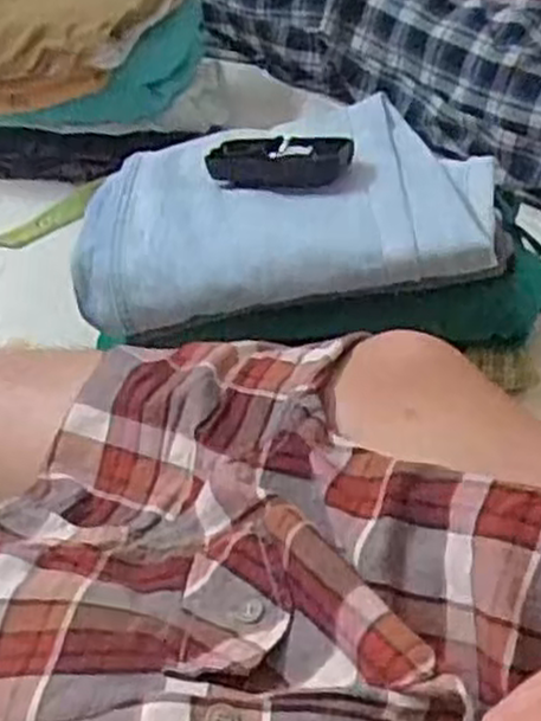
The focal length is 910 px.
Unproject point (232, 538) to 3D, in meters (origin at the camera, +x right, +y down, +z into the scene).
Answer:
(-0.019, 0.089, 0.463)

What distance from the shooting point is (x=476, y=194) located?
71.5 centimetres

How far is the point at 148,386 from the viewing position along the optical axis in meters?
0.534

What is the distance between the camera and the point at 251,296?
650mm

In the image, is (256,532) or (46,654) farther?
(256,532)

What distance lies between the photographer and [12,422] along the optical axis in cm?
59.2

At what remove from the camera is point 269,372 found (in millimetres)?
531

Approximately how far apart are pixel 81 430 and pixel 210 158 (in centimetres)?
27.5

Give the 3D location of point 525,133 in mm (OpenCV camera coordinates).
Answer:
(262, -234, 921)

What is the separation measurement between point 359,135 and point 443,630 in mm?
477

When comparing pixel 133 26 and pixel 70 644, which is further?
pixel 133 26

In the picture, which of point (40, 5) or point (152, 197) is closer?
point (152, 197)

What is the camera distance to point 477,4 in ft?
3.380

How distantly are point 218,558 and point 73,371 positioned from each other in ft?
0.643

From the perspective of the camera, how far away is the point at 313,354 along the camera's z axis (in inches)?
20.79

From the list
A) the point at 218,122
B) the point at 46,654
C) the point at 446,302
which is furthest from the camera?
the point at 218,122

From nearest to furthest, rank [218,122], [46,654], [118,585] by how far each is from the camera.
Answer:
[46,654], [118,585], [218,122]

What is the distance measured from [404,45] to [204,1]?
1.195 ft

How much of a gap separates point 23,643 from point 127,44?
0.702m

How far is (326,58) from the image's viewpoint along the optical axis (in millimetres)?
1148

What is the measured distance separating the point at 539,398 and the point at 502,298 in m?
0.084

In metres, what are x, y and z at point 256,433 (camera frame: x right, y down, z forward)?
(-0.008, 0.040, 0.502)

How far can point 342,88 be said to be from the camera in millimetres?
1140
